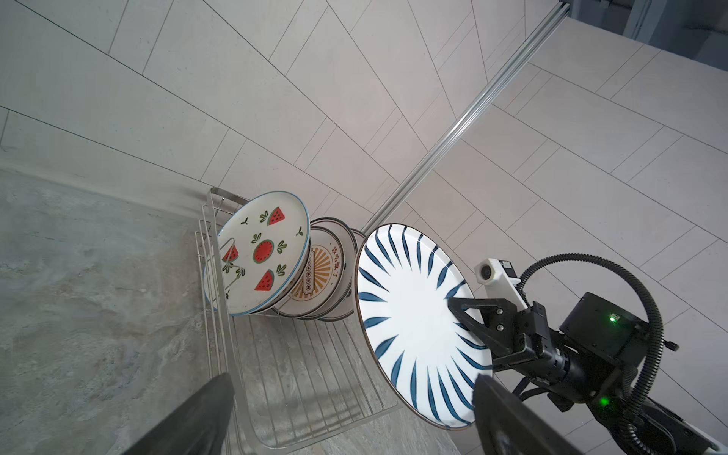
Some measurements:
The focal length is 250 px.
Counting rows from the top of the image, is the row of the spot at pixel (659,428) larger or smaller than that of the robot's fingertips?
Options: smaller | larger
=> larger
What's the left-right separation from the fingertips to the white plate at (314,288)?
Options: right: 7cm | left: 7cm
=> left: 7cm
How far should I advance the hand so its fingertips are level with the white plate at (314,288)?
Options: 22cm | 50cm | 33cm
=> 33cm
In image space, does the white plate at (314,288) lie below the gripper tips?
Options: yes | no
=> no
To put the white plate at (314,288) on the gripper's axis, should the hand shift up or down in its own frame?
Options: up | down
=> down
